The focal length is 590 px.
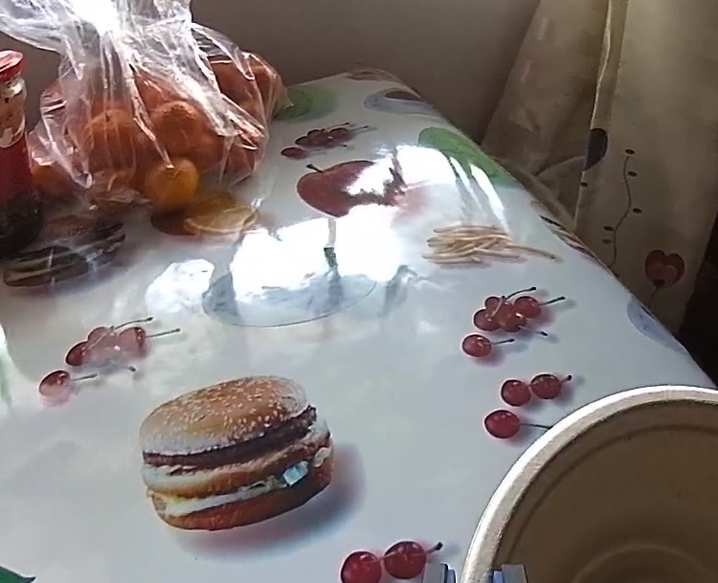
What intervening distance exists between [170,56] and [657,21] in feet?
1.362

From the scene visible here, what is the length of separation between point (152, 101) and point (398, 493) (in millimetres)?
318

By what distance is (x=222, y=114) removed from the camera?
16.64 inches

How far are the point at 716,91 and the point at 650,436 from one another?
18.74 inches

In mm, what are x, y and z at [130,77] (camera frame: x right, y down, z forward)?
(-168, -162, 389)

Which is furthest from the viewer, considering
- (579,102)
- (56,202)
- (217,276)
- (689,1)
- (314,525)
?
(579,102)

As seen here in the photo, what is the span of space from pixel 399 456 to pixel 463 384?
0.063 m

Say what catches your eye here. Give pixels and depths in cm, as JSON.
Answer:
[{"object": "curtain", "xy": [663, 31], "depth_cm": 46.3}, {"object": "beige paper bowl", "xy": [692, 548], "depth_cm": 14.5}, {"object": "fruit-print tablecloth", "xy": [300, 289], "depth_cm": 36.7}]

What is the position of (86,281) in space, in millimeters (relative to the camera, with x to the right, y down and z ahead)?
(-177, -15, 356)

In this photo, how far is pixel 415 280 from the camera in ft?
1.260

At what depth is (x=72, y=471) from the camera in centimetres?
25.4

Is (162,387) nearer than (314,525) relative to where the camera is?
No

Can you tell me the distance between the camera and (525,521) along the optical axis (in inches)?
5.12

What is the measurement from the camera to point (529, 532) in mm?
135

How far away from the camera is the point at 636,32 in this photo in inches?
18.79

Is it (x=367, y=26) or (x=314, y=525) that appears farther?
(x=367, y=26)

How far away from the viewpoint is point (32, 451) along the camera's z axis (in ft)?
0.852

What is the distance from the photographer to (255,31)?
0.598 m
